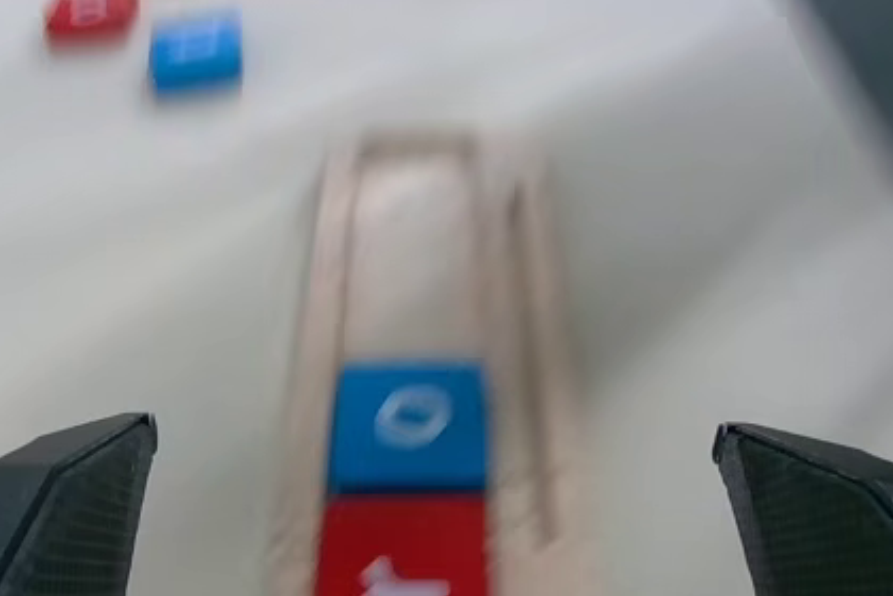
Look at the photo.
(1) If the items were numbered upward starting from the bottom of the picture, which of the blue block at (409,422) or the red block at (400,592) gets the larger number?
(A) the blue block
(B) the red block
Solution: A
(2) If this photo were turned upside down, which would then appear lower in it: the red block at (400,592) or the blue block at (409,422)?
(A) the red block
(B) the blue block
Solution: B
